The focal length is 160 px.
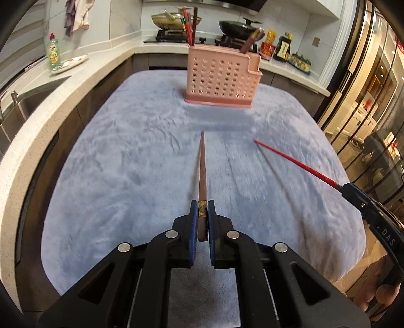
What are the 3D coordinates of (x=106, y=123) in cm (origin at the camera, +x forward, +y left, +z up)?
(28.5, 21.0, 8.7)

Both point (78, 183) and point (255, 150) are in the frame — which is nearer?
point (78, 183)

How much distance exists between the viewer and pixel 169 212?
0.199m

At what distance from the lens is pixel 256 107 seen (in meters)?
0.402

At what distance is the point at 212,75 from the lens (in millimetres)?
312

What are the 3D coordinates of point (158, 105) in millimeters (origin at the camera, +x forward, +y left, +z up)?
(346, 108, 142)

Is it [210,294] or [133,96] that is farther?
[133,96]

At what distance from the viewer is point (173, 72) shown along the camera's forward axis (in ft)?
1.622

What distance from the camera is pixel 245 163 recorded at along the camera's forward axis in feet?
0.884

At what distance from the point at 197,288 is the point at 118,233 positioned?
0.400 feet

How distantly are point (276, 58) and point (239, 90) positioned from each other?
94.3 cm

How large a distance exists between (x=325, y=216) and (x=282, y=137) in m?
0.209

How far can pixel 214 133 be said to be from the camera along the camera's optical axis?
30.5 cm

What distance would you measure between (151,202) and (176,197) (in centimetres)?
3.6

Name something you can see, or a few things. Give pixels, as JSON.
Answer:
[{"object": "dark brown wooden chopstick", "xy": [202, 166]}]

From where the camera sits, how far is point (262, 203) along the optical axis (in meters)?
0.224

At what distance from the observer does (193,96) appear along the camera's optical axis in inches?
14.06

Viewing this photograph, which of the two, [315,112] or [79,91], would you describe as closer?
[79,91]
